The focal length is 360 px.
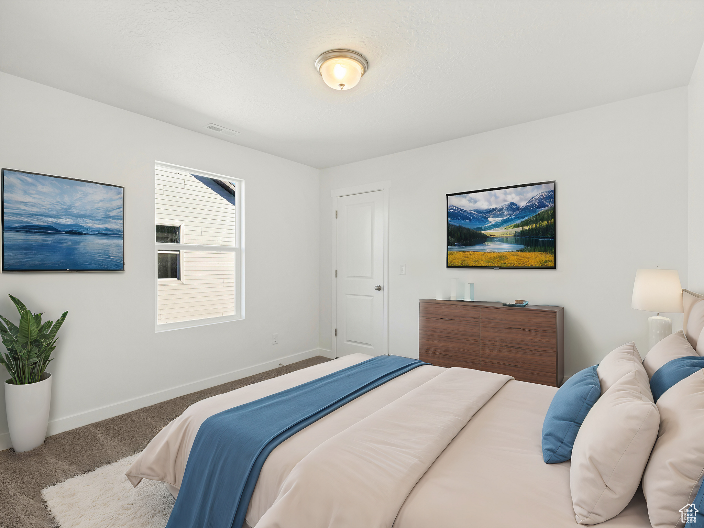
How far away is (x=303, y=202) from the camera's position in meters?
4.82

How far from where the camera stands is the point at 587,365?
10.3 feet

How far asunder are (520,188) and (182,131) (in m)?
3.37

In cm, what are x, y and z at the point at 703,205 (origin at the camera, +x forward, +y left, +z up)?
(227, -224, 37)

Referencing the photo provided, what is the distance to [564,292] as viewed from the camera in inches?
128

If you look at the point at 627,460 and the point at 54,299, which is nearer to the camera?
the point at 627,460

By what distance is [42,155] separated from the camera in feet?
8.80

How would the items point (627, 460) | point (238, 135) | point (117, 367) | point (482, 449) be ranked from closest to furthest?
point (627, 460)
point (482, 449)
point (117, 367)
point (238, 135)

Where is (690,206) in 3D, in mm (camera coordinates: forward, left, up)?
(2664, -2526, 427)

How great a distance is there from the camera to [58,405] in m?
2.74

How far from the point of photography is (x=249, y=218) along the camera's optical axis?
4.16m

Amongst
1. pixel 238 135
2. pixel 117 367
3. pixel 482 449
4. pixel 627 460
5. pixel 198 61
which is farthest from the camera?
pixel 238 135

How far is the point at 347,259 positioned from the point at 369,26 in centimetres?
307

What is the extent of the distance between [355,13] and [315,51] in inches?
16.7

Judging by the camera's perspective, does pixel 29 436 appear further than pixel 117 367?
No

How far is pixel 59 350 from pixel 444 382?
2884 millimetres

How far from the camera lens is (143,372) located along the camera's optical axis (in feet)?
10.6

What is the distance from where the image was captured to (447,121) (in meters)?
3.38

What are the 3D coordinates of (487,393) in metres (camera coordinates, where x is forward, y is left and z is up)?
(1.85, -0.70, -0.67)

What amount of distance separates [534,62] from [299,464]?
2739mm

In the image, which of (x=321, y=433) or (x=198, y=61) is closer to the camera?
(x=321, y=433)

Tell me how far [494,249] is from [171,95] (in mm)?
3207

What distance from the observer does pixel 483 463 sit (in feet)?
4.10
